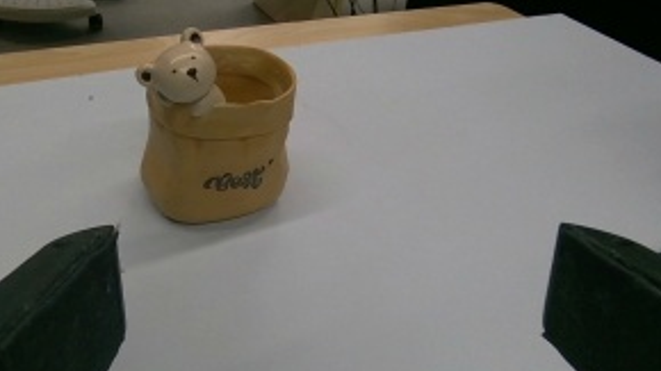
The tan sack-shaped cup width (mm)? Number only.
72
